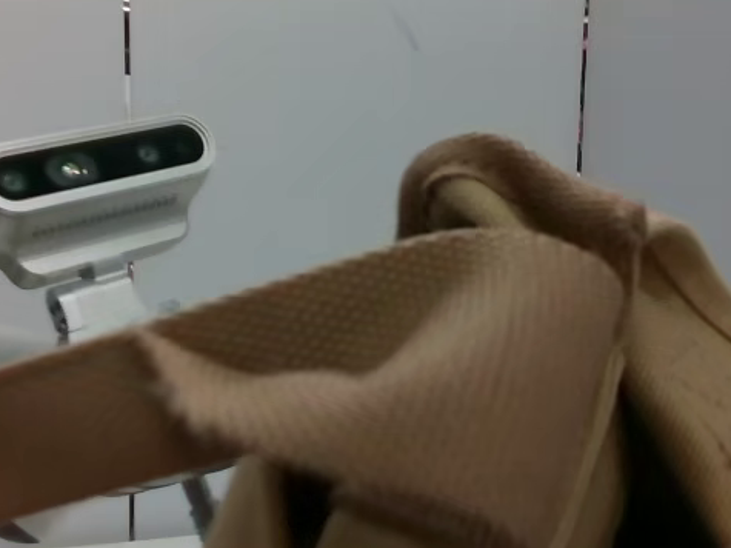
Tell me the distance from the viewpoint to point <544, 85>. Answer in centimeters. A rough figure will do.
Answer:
Approximately 82 centimeters
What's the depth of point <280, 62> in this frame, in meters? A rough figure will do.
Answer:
Approximately 0.76 meters
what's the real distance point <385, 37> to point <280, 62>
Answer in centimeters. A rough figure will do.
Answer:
Approximately 9 centimeters
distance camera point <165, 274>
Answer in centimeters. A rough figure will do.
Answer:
Approximately 77 centimeters
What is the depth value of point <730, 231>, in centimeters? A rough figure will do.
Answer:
Approximately 71 centimeters
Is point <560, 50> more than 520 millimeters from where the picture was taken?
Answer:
Yep
